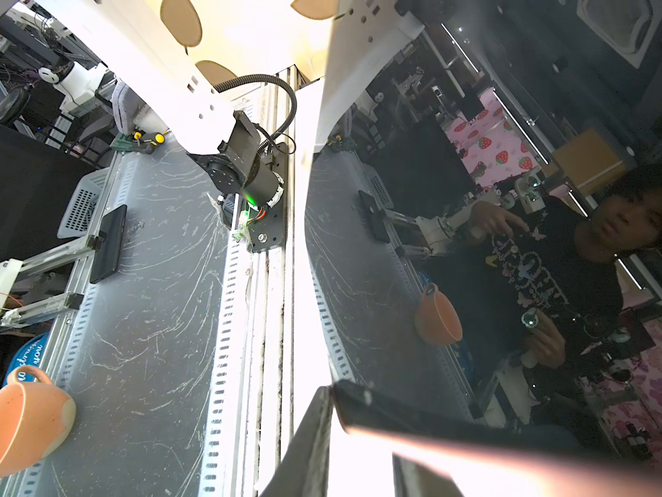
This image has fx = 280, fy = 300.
depth at pixel column 259, row 223 ... 46.6 cm
farther from viewpoint pixel column 371, row 469 vs pixel column 200, row 471 ... Pixel column 200, row 471
distance camera to pixel column 235, row 483 ... 34.7 cm
pixel column 197, row 395 depth value ... 41.5 cm
camera-to-pixel column 330, row 449 distance ... 31.3 cm
pixel column 235, row 483–pixel column 259, row 223 distance ... 32.2 cm
camera-to-pixel column 27, row 384 distance ... 48.1 cm
